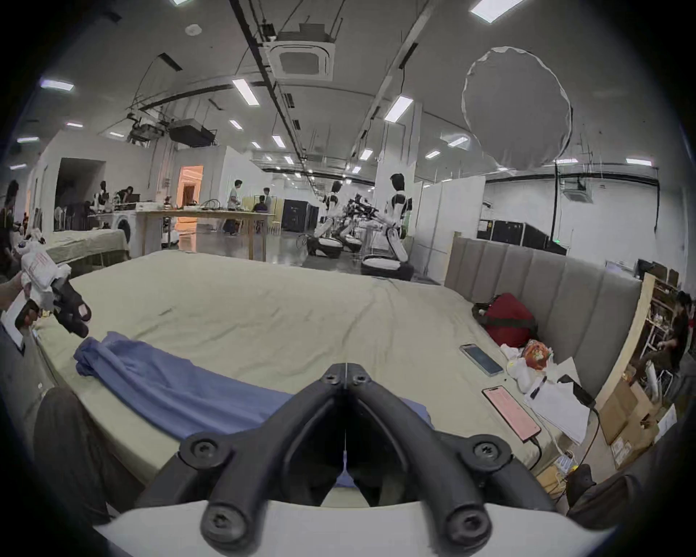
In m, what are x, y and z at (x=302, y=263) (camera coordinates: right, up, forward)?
(-0.764, 0.252, 3.411)

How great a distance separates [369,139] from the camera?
598.6 cm

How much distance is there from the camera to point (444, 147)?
601.7cm

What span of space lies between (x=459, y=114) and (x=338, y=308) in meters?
7.180

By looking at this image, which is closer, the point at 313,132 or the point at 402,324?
the point at 402,324

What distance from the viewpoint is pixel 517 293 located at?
64.3 cm

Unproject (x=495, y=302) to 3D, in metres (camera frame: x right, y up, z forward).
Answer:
(0.586, -0.093, 0.682)

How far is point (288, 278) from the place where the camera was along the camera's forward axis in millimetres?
949

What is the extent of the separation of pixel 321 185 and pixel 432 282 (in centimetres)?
586.7

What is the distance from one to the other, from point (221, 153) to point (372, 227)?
5.821 metres

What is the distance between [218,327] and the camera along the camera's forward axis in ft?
1.455

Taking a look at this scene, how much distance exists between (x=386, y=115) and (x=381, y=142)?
95.42 inches

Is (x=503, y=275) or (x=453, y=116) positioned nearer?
(x=503, y=275)

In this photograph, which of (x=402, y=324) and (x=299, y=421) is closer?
(x=299, y=421)

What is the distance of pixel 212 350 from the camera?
14.03 inches

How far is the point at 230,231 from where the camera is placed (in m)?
5.779

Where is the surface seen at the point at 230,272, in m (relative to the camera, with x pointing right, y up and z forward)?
(-0.563, 0.030, 0.879)

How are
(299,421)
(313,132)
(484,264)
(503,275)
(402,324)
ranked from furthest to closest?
1. (313,132)
2. (484,264)
3. (503,275)
4. (402,324)
5. (299,421)

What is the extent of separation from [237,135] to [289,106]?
7.005 ft

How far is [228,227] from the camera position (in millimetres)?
5771

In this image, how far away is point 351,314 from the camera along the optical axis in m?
0.673

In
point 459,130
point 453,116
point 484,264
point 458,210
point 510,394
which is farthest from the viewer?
point 459,130

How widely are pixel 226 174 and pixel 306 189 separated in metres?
2.993
